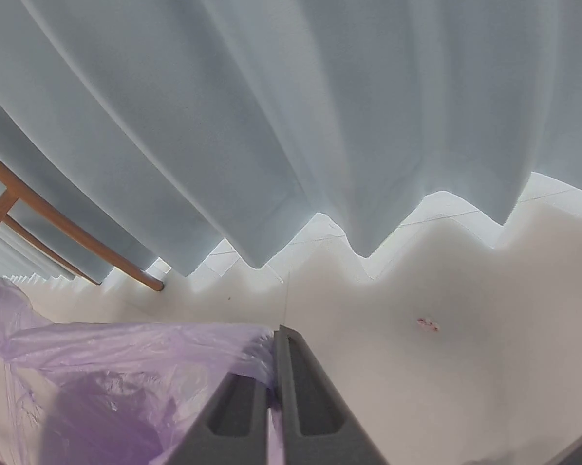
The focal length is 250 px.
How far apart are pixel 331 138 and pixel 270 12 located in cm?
11.7

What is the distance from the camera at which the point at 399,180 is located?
1.062 ft

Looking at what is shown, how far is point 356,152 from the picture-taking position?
0.24m

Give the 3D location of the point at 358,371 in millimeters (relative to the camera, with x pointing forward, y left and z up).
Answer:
(327, -95, -195)

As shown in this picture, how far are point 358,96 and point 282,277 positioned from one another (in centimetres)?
34.2

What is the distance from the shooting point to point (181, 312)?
497 mm

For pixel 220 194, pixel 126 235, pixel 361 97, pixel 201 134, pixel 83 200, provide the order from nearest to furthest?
pixel 361 97 → pixel 201 134 → pixel 220 194 → pixel 83 200 → pixel 126 235

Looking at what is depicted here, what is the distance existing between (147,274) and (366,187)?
529mm

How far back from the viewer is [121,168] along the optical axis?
0.35 meters

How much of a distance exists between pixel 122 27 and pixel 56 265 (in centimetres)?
89.6

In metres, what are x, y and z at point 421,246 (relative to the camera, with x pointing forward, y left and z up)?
(0.396, -0.216, -0.026)

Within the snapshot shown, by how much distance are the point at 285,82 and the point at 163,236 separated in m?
0.37

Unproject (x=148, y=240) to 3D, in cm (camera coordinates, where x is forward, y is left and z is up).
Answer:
(43.7, 27.0, -1.8)

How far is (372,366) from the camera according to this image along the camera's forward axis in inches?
12.76

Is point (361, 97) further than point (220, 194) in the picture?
No

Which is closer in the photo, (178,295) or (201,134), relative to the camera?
(201,134)

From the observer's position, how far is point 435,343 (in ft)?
1.00

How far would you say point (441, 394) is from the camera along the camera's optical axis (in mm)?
266

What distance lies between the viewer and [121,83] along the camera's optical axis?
195 millimetres

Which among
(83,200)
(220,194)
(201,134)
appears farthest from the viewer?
(83,200)

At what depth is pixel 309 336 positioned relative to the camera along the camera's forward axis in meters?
0.39

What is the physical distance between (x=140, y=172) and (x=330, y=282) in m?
0.37

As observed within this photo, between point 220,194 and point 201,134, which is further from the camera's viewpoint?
point 220,194
